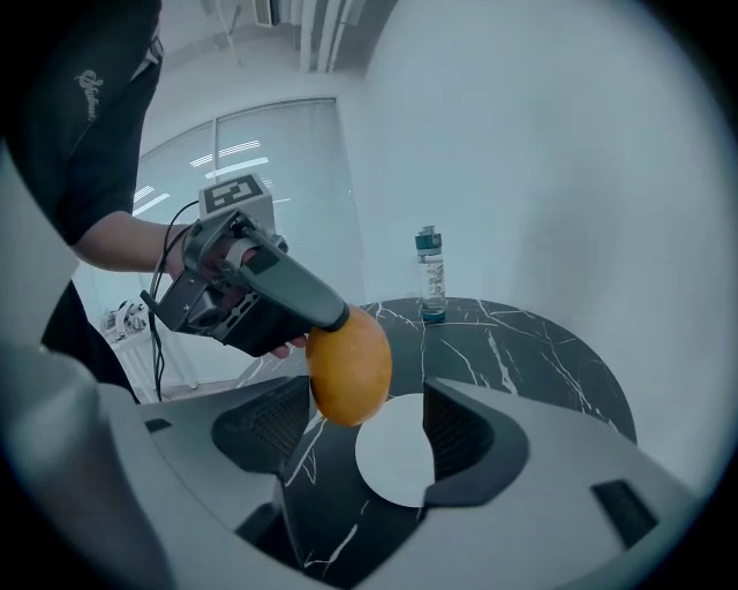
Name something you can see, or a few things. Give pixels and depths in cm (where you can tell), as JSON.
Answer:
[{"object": "plate", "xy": [397, 463]}, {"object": "food", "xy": [349, 367], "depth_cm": 10.5}]

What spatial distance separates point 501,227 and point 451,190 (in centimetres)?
28.4

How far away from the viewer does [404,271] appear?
3.660 feet

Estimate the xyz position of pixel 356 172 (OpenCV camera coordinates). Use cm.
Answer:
(-8.5, -99.4, 126.0)

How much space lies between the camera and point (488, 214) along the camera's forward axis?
0.530 metres

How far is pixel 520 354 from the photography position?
27.4 cm

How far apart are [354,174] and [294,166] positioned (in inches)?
19.43

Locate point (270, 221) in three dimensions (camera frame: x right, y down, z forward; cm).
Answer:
(-9.7, -7.1, 15.4)

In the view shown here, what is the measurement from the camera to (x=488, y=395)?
0.182 feet

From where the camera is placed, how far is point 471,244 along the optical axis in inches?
25.19

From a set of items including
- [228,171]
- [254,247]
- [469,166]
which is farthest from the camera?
[228,171]

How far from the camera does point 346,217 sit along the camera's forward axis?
1359 millimetres

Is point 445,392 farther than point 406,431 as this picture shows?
No

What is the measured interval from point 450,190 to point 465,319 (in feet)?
1.868

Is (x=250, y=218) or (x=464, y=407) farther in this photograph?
(x=250, y=218)

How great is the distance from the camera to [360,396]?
104 millimetres

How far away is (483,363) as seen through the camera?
11.17 inches

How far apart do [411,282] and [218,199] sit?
3.433 feet
